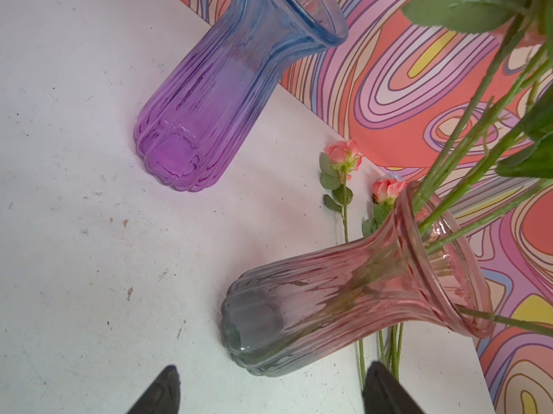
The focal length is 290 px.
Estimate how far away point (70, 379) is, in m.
0.211
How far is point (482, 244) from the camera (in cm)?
82.7
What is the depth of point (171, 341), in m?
0.266
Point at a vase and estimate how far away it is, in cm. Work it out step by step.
Location: (304, 304)
Edges: (223, 302), (474, 255)
Apparent span = sqrt((474 - 223)^2 + (302 - 255)^2) = 255 px
True span: about 21.9 cm
Depth = focal length * true span / apparent span = 290 * 21.9 / 255 = 24.9 cm
